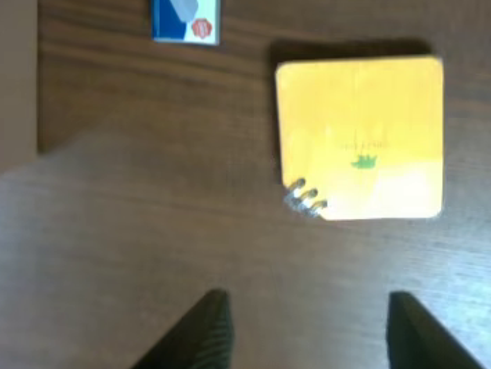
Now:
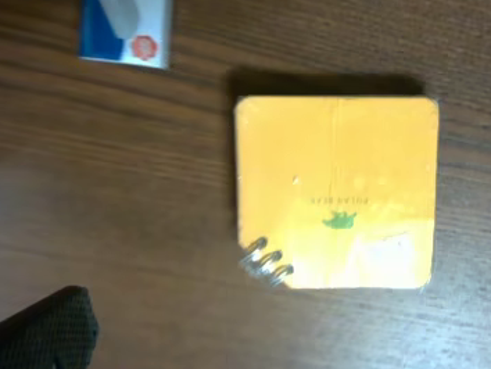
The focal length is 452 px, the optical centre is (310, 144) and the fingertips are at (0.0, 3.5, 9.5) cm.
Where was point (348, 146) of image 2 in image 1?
[368, 100]
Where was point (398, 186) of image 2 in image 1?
[411, 132]
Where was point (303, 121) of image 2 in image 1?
[330, 81]
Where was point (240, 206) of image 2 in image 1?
[283, 154]
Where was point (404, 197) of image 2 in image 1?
[416, 141]
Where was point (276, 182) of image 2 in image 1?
[311, 133]
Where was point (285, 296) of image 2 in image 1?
[321, 228]
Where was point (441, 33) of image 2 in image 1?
[444, 3]
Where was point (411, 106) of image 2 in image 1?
[420, 65]
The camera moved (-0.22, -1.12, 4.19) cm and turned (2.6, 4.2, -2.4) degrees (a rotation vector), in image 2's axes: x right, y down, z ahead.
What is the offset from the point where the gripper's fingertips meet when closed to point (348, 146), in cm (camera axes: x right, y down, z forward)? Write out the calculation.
Same point in image 1: (368, 100)
Lens distortion: small
Corrected for the turn = (368, 100) rotated by (-2.6, -4.2, 2.4) degrees = (336, 123)
Parallax in y = 123 − 146 = -23 px
Pixels from centre = 123 − 144 = -21 px
Depth = (focal length × move down − pixels from centre × move ahead) / parallax = (452 × (-1.12) − (-21) × 4.19) / (-23) = (-506.24 − (-87.99)) / (-23) = -418.25 / (-23) = 18.2 cm
Right of the camera = (x − centre x) × depth / focal length = (348 − 310) × 18.2 / 452 = 1.5 cm
Down from the camera = (y − centre y) × depth / focal length = (146 − 144) × 18.2 / 452 = 0.1 cm
Offset = (right, down, depth) − fingertips = (1.5, 0.1, 18.2) − (0.0, 3.5, 9.5) = (1.5, -3.4, 8.7) cm
If I closed now, would that point be between the fingertips? no
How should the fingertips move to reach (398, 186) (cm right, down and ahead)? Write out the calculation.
Same point in image 1: (411, 132)
Lens distortion: small
Corrected for the turn = (411, 132) rotated by (-2.6, -4.2, 2.4) degrees = (377, 156)
Parallax in y = 156 − 186 = -30 px
Pixels from centre = 156 − 144 = 12 px
Depth = (focal length × move down − pixels from centre × move ahead) / parallax = (452 × (-1.12) − 12 × 4.19) / (-30) = (-506.24 − 50.28) / (-30) = -556.52 / (-30) = 18.6 cm
Right of the camera = (x − centre x) × depth / focal length = (398 − 310) × 18.6 / 452 = 3.6 cm
Down from the camera = (y − centre y) × depth / focal length = (186 − 144) × 18.6 / 452 = 1.7 cm
Offset = (right, down, depth) − fingertips = (3.6, 1.7, 18.6) − (0.0, 3.5, 9.5) = (3.6, -1.8, 9.1) cm
If I closed now, would that point be between the fingertips? no
